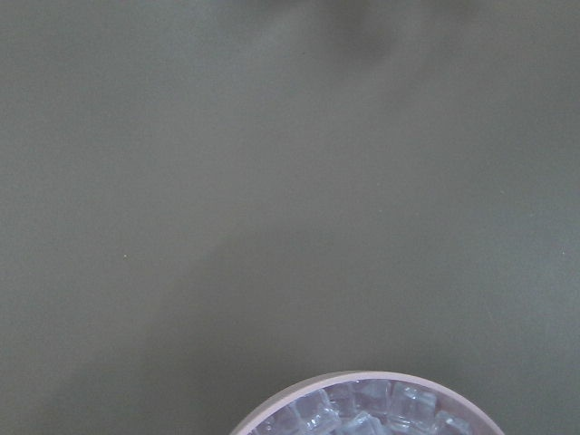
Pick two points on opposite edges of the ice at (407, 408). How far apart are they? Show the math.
Physical size ≈ 2.6 cm
Opposite edges: (389, 404), (433, 415)
Apparent size = √((433 - 389)² + (415 - 404)²) = 45 px
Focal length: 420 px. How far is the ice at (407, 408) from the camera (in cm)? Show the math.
Distance = focal length · physical size / apparent size = 420 · 2.6 / 45 = 24.3 cm
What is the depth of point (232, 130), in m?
0.318
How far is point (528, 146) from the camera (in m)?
0.363
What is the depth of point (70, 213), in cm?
29.1
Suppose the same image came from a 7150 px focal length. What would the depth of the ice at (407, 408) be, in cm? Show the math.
Distance = focal length · physical size / apparent size = 7150 · 2.6 / 45 = 413.1 cm
